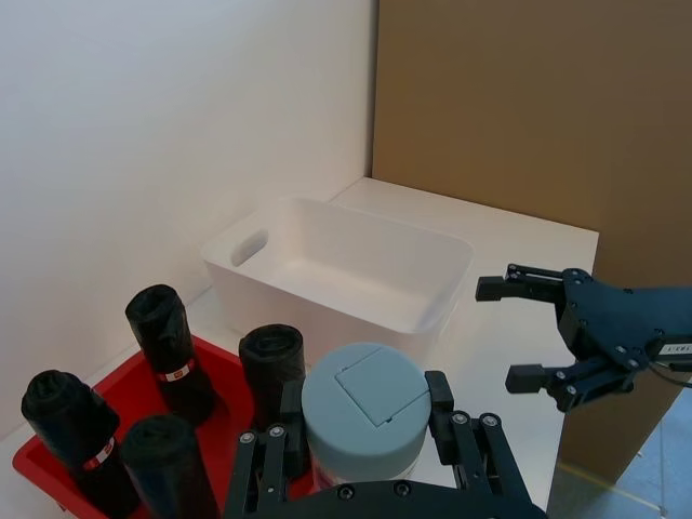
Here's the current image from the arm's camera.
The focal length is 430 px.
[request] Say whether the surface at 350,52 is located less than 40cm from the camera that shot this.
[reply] no
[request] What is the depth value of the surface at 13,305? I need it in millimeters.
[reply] Looks like 404mm.
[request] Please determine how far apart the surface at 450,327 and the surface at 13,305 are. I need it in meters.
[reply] My estimate is 0.490m.
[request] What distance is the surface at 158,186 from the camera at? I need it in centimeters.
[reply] Roughly 51.3cm from the viewpoint.
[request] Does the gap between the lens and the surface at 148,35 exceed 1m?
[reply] no
